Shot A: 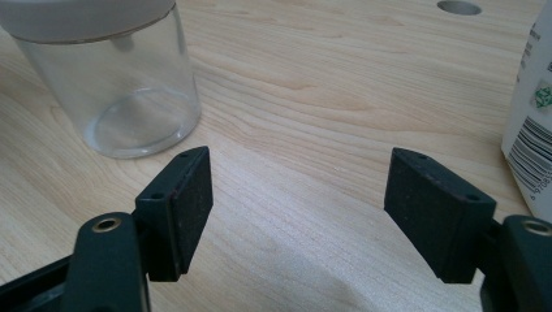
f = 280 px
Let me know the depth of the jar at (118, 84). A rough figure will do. 139 millimetres
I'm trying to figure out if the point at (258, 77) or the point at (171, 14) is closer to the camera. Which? The point at (171, 14)
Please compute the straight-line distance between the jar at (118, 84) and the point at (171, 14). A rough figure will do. 45 millimetres
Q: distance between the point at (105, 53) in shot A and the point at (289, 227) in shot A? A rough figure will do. 117 millimetres
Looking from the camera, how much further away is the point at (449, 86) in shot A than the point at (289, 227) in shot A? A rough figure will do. 83 millimetres
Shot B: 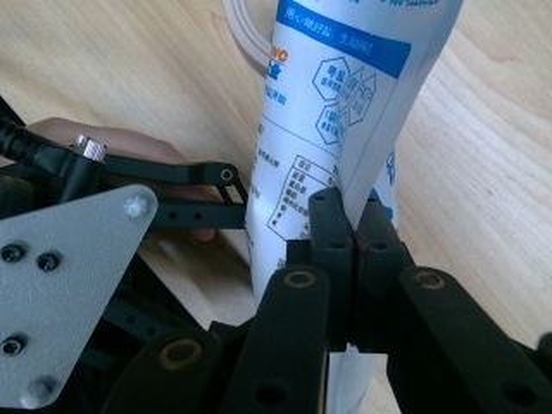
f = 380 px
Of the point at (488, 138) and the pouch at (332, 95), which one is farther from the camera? The point at (488, 138)
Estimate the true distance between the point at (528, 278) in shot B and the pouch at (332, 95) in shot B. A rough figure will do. 204 millimetres
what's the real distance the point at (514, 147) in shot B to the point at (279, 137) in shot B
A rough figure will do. 188 millimetres
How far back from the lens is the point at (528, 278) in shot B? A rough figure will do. 224 millimetres
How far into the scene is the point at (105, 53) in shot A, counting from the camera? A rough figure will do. 126 millimetres
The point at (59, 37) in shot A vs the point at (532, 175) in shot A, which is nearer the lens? The point at (59, 37) in shot A
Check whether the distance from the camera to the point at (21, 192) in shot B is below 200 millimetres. Yes
